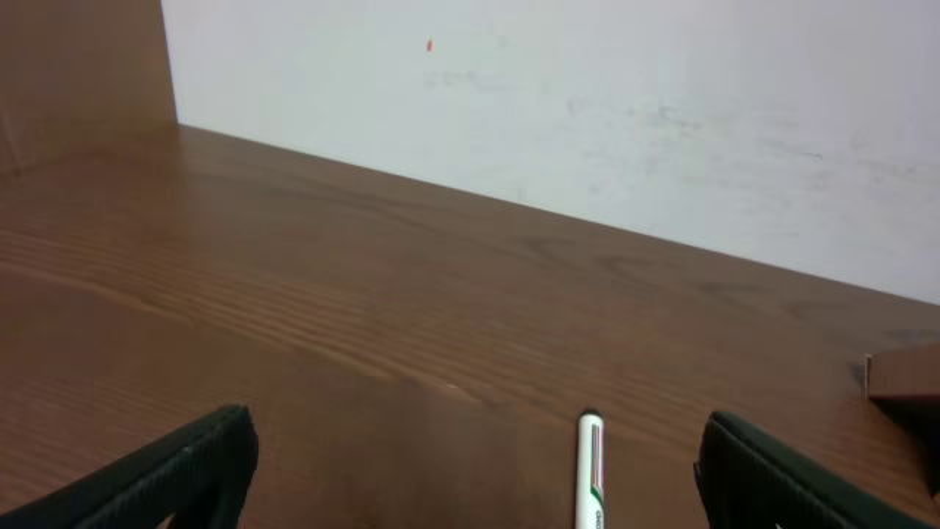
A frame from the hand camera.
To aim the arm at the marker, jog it 0.066m right and 0.156m down.
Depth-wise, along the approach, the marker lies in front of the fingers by 0.114m.
